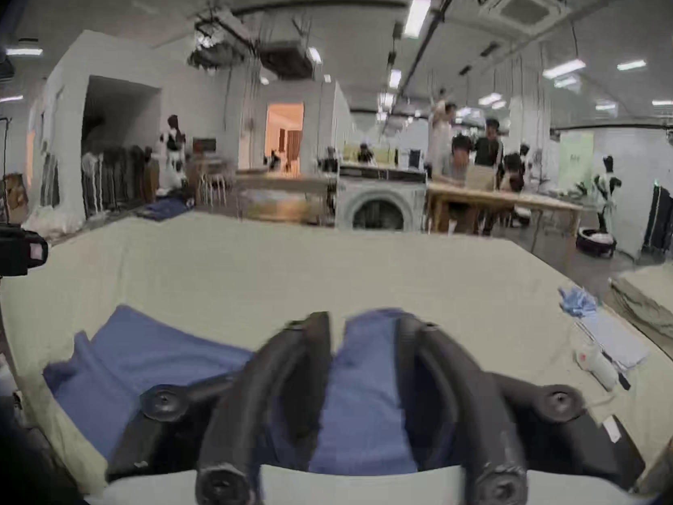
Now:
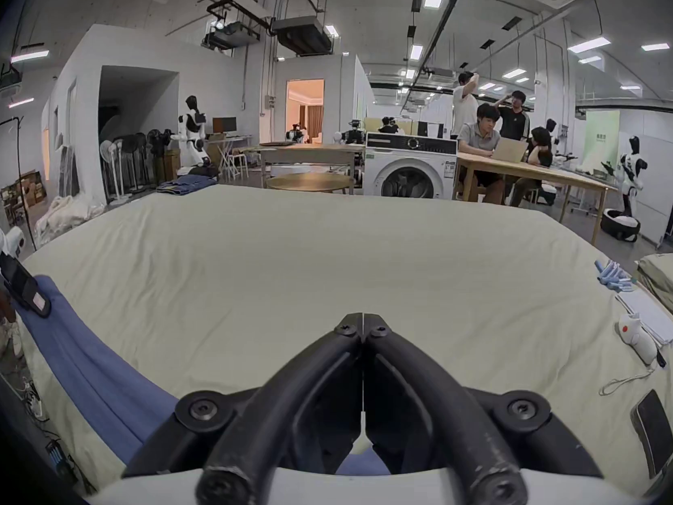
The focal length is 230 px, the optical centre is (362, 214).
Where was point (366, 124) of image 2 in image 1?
[343, 151]
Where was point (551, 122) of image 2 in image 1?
[524, 147]
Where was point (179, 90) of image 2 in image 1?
[162, 107]
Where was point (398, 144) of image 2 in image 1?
[370, 175]
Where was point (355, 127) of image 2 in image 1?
[331, 155]
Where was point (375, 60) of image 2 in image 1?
[355, 86]
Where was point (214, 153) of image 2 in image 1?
[193, 174]
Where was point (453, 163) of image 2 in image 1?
[423, 195]
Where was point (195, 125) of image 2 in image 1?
[176, 145]
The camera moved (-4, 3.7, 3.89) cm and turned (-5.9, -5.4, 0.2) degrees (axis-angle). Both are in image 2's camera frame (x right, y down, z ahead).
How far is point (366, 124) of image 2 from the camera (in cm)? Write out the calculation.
In image 1: (343, 151)
Lens distortion: small
Without the rotation = (343, 151) rotated by (5.9, 5.4, -0.2) degrees = (364, 125)
Parallax in x = 364 − 366 = -2 px, too small to triangulate
Estimated depth ≈ 723.9 cm
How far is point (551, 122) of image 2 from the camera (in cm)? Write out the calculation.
In image 1: (524, 147)
Lens distortion: too large to triangulate
Estimated depth ≈ 297.4 cm
